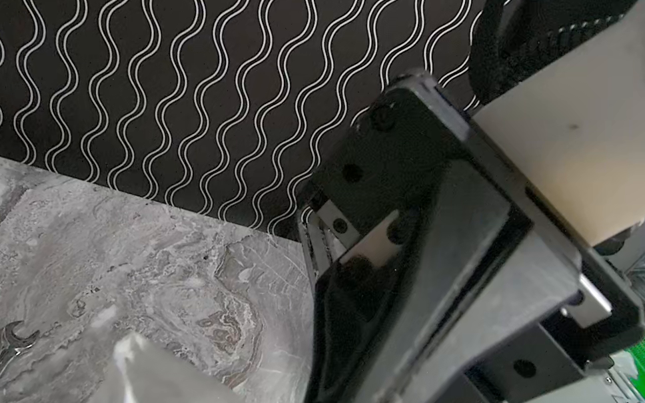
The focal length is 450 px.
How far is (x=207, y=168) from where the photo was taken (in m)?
0.625

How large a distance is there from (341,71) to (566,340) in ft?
1.572

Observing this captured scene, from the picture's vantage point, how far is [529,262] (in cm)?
11.7

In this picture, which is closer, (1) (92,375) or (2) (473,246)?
(2) (473,246)

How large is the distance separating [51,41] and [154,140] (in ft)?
0.511

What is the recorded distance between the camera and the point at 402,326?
0.319ft

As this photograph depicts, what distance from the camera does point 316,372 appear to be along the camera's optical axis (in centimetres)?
10.9

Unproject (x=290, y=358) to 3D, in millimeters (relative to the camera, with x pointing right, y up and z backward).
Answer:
(-37, -159, -473)

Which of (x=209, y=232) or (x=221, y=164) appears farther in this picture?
(x=221, y=164)

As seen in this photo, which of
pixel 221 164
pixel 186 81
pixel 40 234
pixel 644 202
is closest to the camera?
pixel 644 202

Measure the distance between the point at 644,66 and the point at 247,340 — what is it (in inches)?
16.68

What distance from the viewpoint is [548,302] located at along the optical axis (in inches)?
4.53

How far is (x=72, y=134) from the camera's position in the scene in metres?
0.568

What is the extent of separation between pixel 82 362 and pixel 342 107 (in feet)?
1.371

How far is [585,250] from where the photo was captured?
14.1cm

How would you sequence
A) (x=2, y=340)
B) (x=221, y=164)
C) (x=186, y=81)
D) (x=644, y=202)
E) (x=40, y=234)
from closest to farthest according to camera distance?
(x=644, y=202), (x=2, y=340), (x=40, y=234), (x=186, y=81), (x=221, y=164)

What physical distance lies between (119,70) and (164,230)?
189 mm

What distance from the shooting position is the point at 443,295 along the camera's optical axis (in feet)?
0.343

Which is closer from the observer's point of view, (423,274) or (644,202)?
(423,274)

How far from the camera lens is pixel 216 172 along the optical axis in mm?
630

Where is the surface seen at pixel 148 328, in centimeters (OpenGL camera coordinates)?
(-17.3, -11.6, -41.7)

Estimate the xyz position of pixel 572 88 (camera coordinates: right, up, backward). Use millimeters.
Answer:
(62, 26, -122)

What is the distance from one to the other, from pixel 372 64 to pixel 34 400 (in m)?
0.493
